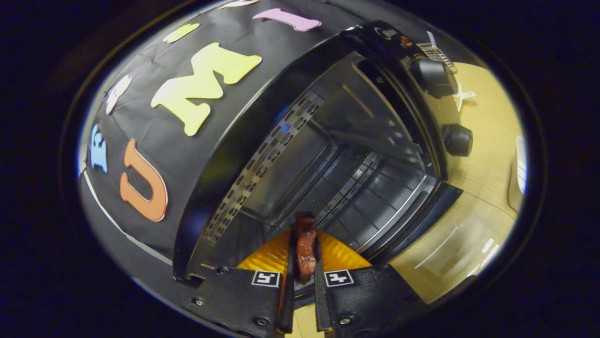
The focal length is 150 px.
[request] depth check: the point at (396, 80) beyond the point at (396, 240)?
[reply] no
[request] Can you measure the point at (370, 164) to the point at (267, 208), in millimetres? Tell me briefly.
[reply] About 228 mm apart.
[request] Determine whether the point at (370, 164) is positioned at a distance of less than 500 mm from the camera.
[reply] yes
[request] distance camera the point at (267, 208)
Use millimetres. Tell me briefly.
[reply] I'd say 309 mm.
[request] Can you tell if the point at (418, 201) is more than 300 mm away from the camera?
[reply] no
[request] Need to know if the point at (318, 149) is further from the camera than the point at (405, 88).
[reply] yes
[request] Can you estimate how far the point at (418, 201) is from the point at (318, 149), in millimetres? Tell me briefly.
[reply] Roughly 218 mm.
